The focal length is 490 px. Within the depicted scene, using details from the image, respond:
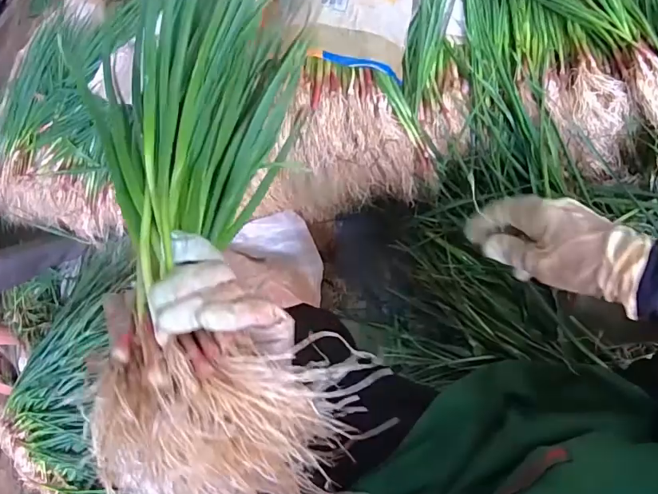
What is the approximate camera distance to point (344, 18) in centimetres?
74.8

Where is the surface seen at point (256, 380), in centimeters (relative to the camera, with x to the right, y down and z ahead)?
(-4.5, 7.9, 28.6)

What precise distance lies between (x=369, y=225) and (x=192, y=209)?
62.4cm

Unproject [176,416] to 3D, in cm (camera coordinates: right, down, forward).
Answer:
(-9.1, 9.7, 26.4)

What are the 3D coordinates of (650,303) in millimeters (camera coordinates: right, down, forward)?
(212, 40, 276)

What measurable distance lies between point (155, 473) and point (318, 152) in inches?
22.81

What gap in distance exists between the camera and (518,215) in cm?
35.4

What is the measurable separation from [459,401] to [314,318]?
18.6cm

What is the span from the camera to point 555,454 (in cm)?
28.9

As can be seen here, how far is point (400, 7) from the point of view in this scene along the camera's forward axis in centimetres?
77.8

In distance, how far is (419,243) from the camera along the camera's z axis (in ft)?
2.788

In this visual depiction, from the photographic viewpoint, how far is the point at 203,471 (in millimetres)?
261

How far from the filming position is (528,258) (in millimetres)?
339

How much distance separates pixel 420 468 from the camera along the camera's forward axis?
0.435 m

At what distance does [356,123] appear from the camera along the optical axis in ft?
2.447
